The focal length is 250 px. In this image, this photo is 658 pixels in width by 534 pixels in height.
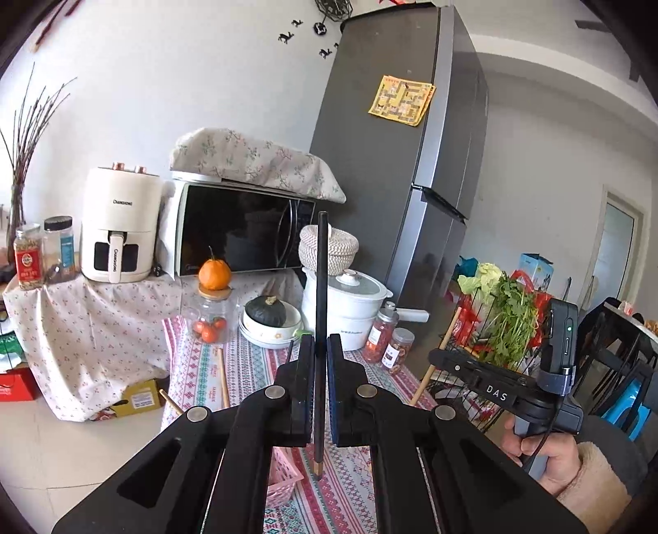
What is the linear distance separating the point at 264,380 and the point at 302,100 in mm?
1156

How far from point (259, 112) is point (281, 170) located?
442 millimetres

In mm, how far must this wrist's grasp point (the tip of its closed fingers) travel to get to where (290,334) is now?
504

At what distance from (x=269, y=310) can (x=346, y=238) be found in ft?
0.989

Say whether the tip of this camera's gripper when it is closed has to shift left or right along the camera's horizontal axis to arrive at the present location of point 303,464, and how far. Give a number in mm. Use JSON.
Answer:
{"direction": "left", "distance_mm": 29}

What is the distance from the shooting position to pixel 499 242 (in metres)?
2.512

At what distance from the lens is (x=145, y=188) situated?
0.497 m

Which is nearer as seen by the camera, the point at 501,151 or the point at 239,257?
the point at 239,257

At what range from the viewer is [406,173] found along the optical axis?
80.3 cm

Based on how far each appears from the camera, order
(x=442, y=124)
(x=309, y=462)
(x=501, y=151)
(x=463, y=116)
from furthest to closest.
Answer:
(x=501, y=151)
(x=463, y=116)
(x=442, y=124)
(x=309, y=462)

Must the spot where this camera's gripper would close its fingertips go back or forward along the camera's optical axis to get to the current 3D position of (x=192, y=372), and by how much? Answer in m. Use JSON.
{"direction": "forward", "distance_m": 0.326}

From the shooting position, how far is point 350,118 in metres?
0.931

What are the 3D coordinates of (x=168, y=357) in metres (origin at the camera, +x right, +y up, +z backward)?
(-0.488, -0.256, -0.672)

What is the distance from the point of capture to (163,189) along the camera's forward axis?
58.2 cm

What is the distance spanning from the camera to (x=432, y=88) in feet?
2.175

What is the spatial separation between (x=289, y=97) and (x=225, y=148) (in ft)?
2.094

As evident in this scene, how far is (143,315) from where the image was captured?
22.79 inches

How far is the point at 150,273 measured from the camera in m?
0.619

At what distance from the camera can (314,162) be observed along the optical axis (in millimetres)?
759

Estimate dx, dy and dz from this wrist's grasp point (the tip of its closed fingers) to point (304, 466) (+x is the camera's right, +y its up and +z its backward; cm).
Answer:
(-2.8, -27.4, -19.7)

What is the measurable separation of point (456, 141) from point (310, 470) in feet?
3.806

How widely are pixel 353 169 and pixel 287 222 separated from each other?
381 millimetres

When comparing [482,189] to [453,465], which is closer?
[453,465]

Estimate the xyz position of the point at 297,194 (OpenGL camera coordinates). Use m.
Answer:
(-0.079, 0.271, -0.796)

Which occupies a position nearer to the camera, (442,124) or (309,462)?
(309,462)

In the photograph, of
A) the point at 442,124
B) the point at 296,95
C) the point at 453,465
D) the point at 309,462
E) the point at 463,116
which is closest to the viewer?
the point at 453,465

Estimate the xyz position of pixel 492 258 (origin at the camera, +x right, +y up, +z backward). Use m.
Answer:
(2.098, 0.233, -2.594)
